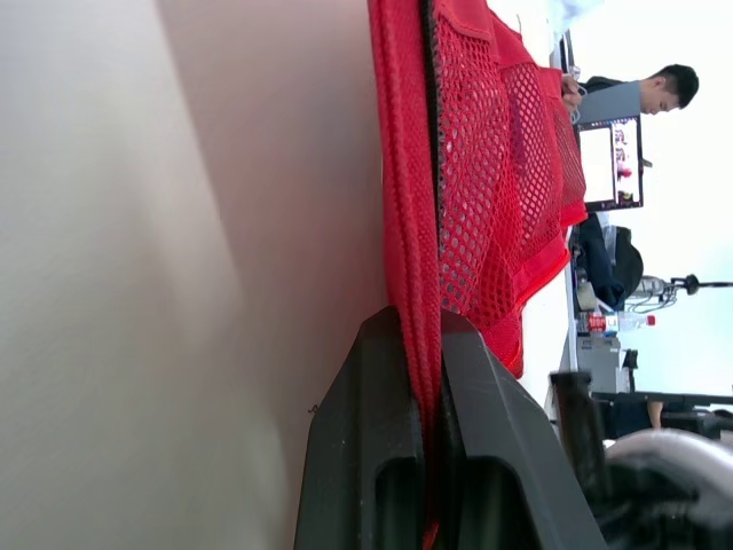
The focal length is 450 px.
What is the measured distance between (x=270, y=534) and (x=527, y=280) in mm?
141

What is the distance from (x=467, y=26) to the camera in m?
0.120

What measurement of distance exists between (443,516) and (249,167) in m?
0.072

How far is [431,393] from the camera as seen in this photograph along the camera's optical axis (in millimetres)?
65

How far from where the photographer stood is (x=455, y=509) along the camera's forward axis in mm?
59

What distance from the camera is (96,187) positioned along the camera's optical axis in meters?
0.069

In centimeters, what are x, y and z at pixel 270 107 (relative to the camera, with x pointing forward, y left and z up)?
(9.7, 2.2, 3.7)

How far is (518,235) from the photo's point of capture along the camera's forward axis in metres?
0.162

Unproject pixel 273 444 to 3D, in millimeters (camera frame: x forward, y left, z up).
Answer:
(88, 19, -33)

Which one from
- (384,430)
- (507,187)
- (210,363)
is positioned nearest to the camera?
(384,430)

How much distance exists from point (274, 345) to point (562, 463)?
56mm

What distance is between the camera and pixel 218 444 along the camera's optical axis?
0.079 m

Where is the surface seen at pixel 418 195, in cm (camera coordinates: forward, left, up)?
(6.9, -0.7, 1.3)

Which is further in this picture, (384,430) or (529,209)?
(529,209)

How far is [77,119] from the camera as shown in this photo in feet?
0.220

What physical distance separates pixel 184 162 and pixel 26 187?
2.6cm

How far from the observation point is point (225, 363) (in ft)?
0.270

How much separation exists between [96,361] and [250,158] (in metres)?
0.048

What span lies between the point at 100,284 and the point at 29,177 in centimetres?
1.8

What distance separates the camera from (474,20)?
129mm

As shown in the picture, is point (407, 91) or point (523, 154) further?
point (523, 154)

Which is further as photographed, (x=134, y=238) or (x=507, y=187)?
(x=507, y=187)

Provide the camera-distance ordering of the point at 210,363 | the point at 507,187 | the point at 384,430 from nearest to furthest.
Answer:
1. the point at 384,430
2. the point at 210,363
3. the point at 507,187
